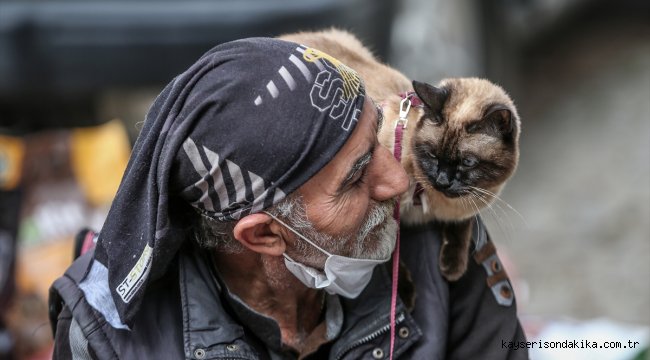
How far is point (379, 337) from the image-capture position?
219 centimetres

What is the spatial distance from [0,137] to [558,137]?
3.95 metres

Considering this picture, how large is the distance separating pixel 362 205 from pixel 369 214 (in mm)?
35

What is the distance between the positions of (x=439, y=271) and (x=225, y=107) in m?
0.70

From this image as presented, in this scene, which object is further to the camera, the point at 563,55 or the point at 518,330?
the point at 563,55

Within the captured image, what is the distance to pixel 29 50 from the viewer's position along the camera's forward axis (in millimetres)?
4730

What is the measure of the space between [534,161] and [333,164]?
426 cm

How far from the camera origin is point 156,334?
2.11m

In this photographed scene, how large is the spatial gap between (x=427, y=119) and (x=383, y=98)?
0.49 feet

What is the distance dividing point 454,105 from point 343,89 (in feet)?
2.14

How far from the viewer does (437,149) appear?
2.56m

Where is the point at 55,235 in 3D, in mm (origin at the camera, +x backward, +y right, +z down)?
(-3809, -1128, 232)

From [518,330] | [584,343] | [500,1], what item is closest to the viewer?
[518,330]

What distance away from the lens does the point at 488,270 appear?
2.27m

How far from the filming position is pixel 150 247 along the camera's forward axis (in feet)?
6.43

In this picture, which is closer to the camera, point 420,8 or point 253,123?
point 253,123

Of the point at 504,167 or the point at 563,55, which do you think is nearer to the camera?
the point at 504,167

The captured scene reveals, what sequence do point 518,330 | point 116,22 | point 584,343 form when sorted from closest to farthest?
point 518,330 → point 584,343 → point 116,22

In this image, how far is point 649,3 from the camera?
745 cm

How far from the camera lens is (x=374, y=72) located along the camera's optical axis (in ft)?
8.45

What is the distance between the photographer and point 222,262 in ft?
7.41

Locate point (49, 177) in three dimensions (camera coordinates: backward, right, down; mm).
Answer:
(-3836, -1161, -11)

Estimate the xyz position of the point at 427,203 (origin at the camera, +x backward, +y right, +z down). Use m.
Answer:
(-2.50, 0.28, 0.06)
